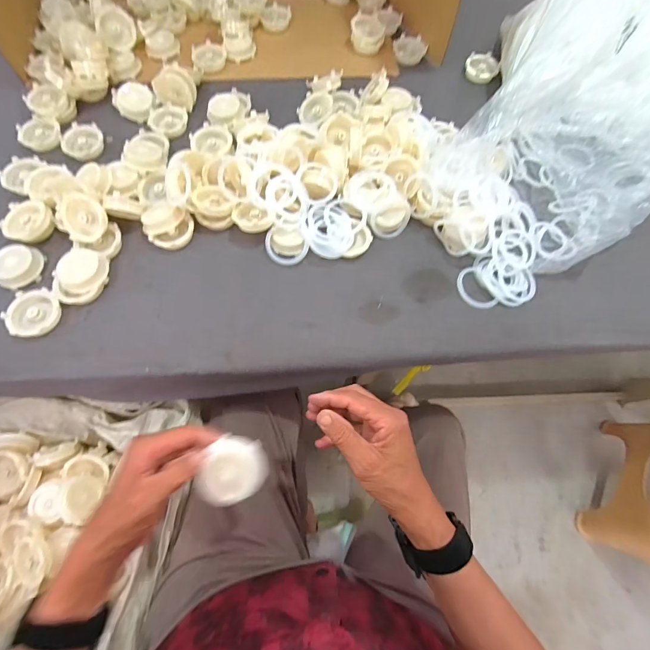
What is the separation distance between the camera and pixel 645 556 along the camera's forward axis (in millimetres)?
892

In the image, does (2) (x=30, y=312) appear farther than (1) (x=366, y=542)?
No

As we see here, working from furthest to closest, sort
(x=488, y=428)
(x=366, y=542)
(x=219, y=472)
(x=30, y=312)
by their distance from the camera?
(x=488, y=428) → (x=366, y=542) → (x=30, y=312) → (x=219, y=472)

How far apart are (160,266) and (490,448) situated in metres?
1.059

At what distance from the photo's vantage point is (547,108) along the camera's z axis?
0.486 meters

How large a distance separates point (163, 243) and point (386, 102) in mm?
412

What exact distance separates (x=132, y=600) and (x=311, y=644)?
28.9cm

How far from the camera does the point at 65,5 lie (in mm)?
601

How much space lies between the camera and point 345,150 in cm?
48.3

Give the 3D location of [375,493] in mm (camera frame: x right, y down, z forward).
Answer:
(45, 151, 323)

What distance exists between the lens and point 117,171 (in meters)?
0.487

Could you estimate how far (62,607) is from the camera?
28.2cm

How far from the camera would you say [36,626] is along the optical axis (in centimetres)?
27.4

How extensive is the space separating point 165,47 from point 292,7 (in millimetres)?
242

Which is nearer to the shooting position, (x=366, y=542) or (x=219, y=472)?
(x=219, y=472)

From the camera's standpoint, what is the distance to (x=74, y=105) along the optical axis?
562 mm

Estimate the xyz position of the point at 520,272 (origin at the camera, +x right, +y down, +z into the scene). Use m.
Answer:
(0.260, -0.070, 0.476)

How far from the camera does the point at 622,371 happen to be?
111.4 centimetres

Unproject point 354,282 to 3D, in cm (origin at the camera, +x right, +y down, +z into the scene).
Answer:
(3.9, -5.5, 46.9)

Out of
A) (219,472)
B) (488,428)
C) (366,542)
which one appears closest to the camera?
(219,472)

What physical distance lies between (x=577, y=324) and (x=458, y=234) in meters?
0.195

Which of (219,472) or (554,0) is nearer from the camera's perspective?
(219,472)
